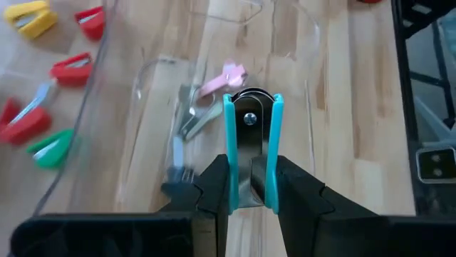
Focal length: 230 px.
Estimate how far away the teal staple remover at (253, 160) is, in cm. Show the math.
Physical span ≈ 5.2 cm
Edges: (253, 88), (253, 206)
Span in the image = 206 - 88 = 118 px
Distance = focal length × physical span / span in the image = 230 × 5.2 / 118 = 10.1 cm
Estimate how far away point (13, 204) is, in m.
0.21
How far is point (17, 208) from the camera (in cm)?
21.3
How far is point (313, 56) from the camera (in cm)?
38.2
